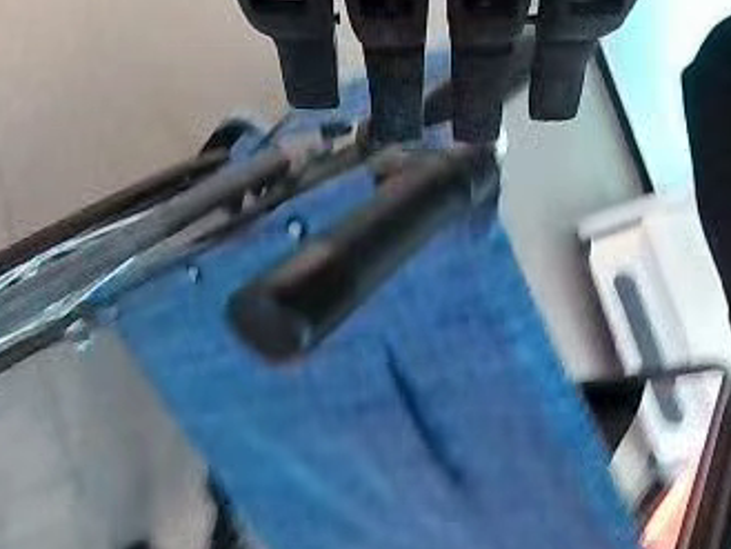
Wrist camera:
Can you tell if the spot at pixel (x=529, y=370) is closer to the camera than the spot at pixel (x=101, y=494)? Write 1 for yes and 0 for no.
1
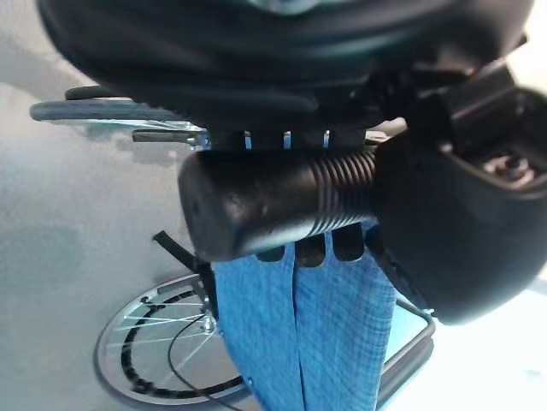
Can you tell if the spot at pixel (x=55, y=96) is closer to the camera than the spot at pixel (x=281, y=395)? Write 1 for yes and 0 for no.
0
